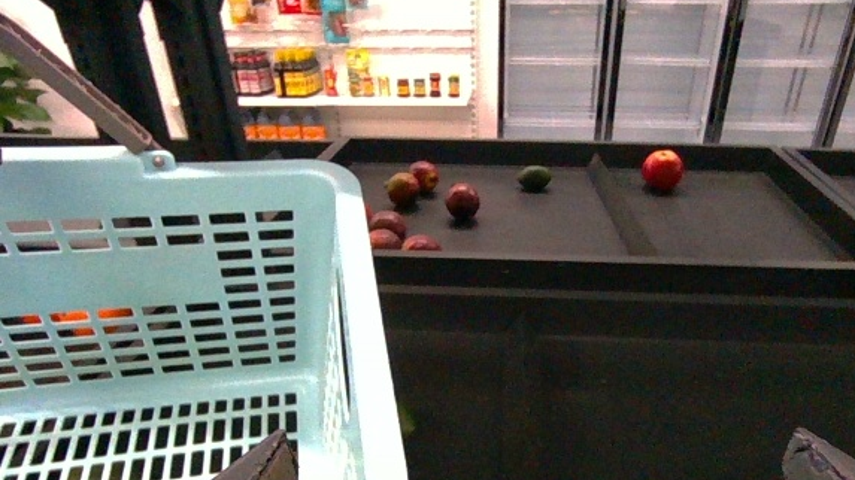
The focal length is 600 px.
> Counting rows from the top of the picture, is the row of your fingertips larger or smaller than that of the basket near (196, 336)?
larger
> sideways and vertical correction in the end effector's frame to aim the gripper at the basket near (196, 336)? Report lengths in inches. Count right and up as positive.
(-8.8, -6.7)
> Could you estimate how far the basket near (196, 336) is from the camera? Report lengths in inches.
17.7
